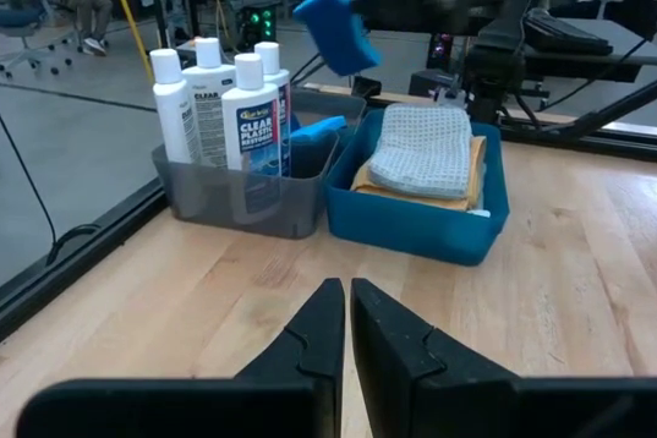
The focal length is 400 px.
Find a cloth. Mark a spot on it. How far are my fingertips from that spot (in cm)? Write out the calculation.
Where the fingertips would meet: at (342, 291), depth ≈ 11.0 cm
Cloth: at (417, 164), depth ≈ 44.8 cm
Forward = object depth - fingertip depth = 44.8 - 11.0 = 33.8 cm
Right of the fingertips ≈ 11.7 cm
Down from the fingertips ≈ -8.4 cm
Total distance = sqrt(forward^2 + right^2 + down^2) = sqrt(33.8^2 + 11.7^2 + (-8.4)^2) = 36.7 cm
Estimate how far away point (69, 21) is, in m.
4.122
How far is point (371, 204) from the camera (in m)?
0.405
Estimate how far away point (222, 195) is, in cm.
43.0
